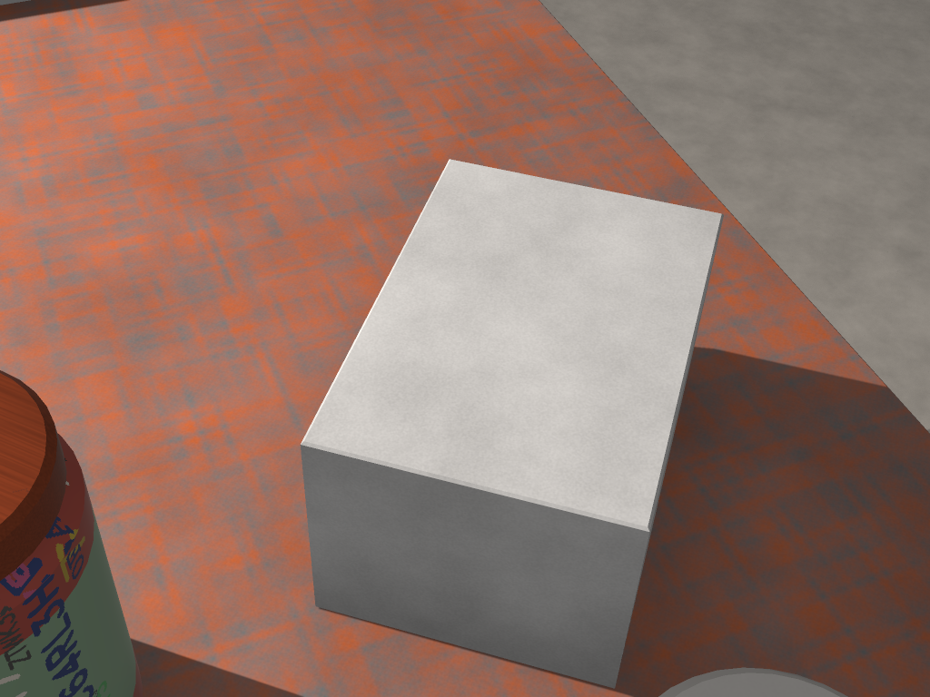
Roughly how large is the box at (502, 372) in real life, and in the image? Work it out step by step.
True span ~ 15.6 cm
Edges: (440, 640), (548, 179)
Apparent span = sqrt((548 - 440)**2 + (640 - 179)**2) = 473 px
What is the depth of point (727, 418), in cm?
45.0
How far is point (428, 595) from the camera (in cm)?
36.4
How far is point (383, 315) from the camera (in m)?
0.369
